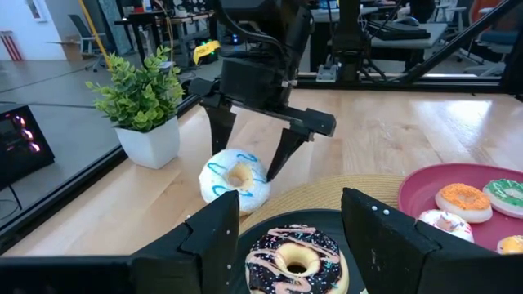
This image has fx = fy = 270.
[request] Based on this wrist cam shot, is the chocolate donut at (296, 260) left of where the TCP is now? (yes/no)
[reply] No.
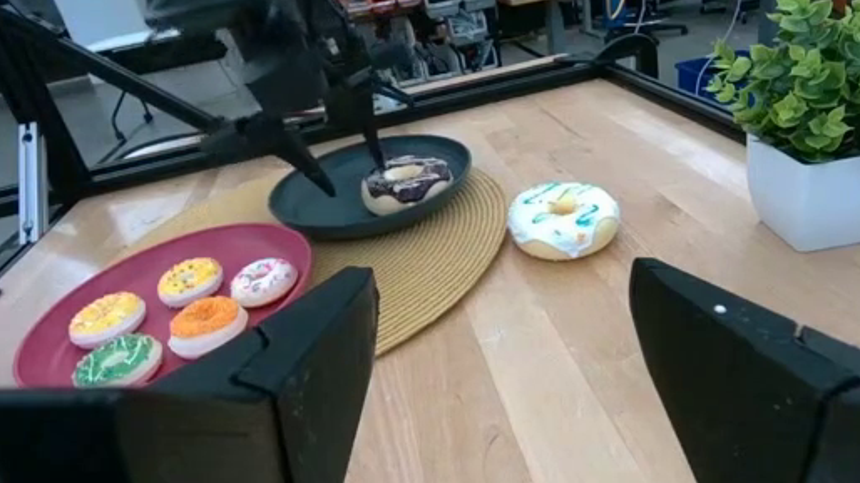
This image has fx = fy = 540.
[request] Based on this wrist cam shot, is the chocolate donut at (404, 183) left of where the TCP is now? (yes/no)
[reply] Yes.
